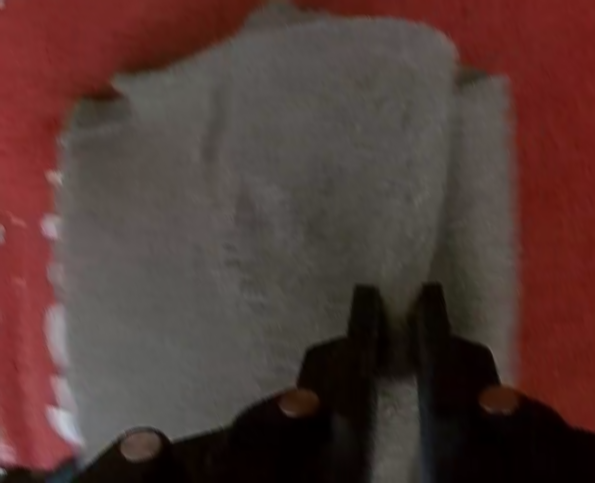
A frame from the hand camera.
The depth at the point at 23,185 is 0.44m.
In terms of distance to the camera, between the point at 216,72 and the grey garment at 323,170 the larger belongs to the point at 216,72.
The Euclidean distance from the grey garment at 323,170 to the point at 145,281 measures 0.09m.
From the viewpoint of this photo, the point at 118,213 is 0.22m away.
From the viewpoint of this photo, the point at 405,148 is 0.14m away.
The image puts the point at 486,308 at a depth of 0.13m.
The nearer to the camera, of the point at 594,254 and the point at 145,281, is the point at 594,254.
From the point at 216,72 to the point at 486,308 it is 0.13m.
